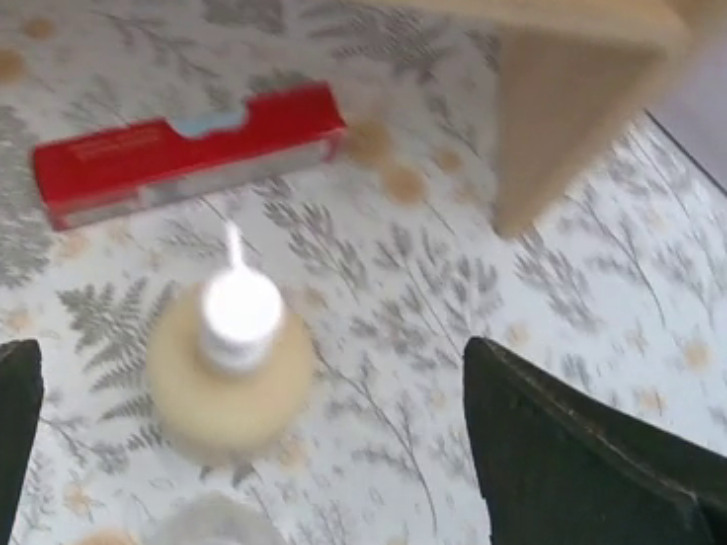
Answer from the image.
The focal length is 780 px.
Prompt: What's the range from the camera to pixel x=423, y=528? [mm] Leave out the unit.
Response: 448

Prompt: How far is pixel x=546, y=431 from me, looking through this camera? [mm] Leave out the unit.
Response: 111

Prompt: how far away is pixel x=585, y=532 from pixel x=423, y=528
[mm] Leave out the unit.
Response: 368

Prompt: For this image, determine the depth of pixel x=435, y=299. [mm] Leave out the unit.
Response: 500

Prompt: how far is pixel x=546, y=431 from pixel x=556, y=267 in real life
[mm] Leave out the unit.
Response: 428

